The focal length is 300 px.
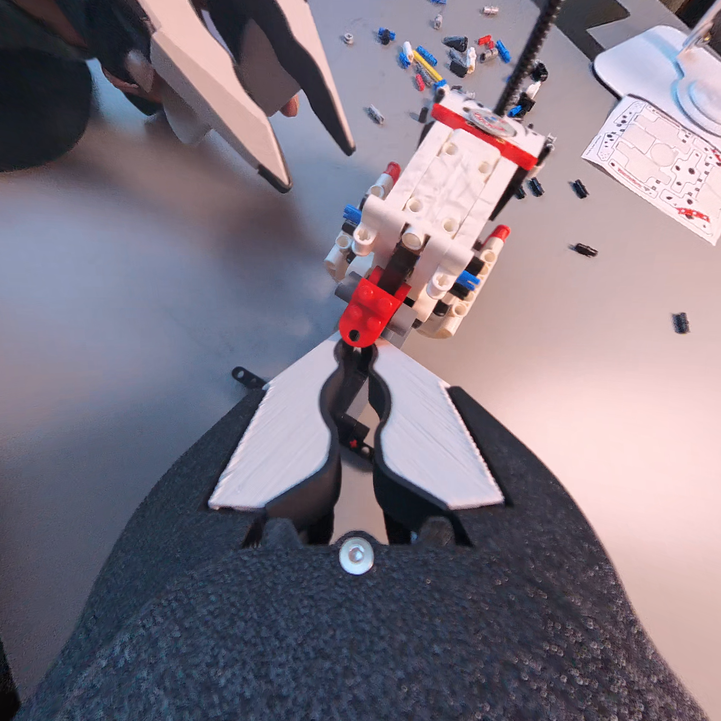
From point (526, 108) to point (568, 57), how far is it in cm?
11.4

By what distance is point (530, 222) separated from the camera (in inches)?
9.46

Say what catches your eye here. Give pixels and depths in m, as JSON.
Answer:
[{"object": "red studded plate", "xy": [368, 311], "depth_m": 0.113}]

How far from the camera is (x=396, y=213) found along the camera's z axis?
0.102 m

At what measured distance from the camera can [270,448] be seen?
0.248 ft

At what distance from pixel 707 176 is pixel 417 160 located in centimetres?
35.4

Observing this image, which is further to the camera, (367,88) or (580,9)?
(580,9)

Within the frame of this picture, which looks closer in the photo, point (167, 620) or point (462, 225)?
point (167, 620)

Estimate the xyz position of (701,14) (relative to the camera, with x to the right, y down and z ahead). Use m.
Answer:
(1.360, -1.382, 1.211)

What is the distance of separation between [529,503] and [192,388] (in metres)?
0.169

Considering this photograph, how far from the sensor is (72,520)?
14.5 centimetres

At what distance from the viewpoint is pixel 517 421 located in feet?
0.628

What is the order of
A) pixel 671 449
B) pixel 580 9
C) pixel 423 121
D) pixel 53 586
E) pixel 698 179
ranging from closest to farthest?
pixel 53 586
pixel 671 449
pixel 423 121
pixel 698 179
pixel 580 9

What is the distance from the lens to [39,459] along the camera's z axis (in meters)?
0.150

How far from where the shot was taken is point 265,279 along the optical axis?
0.642ft

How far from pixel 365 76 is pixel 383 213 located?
25.4 centimetres

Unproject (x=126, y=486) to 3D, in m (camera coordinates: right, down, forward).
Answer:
(-0.117, 0.063, 0.152)

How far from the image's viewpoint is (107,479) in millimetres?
152
